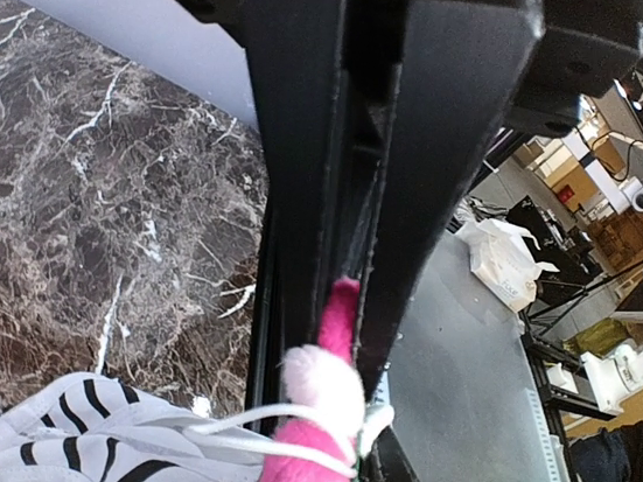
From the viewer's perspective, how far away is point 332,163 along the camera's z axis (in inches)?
2.42

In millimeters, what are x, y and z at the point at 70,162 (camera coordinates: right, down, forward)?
(-227, -69, 308)

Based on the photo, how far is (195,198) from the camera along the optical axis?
0.389m

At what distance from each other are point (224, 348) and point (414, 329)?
26.3cm

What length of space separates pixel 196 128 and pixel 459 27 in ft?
1.503

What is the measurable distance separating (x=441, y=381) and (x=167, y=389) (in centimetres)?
32.8

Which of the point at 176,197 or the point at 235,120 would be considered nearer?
the point at 176,197

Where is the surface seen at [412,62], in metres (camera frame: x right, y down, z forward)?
(0.013, -0.025, 0.051)

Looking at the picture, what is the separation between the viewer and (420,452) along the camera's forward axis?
358 mm

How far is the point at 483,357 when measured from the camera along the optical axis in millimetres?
550

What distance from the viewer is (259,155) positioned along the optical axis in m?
0.509

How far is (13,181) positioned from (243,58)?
14.60 inches

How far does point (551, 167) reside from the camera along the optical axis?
3.969 meters

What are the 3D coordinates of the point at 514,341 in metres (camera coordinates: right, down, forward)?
(0.347, 0.184, 0.653)

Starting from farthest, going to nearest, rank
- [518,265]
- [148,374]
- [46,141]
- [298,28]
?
[518,265] → [46,141] → [148,374] → [298,28]

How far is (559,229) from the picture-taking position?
12.089 ft

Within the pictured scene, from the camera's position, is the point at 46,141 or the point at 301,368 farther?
the point at 46,141

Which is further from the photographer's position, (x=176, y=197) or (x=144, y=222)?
(x=176, y=197)

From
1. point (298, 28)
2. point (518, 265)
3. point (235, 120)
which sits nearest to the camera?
point (298, 28)

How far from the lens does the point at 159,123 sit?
0.420 meters

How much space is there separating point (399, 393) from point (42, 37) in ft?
1.943

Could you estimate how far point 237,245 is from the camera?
38.8cm

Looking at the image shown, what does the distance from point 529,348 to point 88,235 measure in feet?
2.369
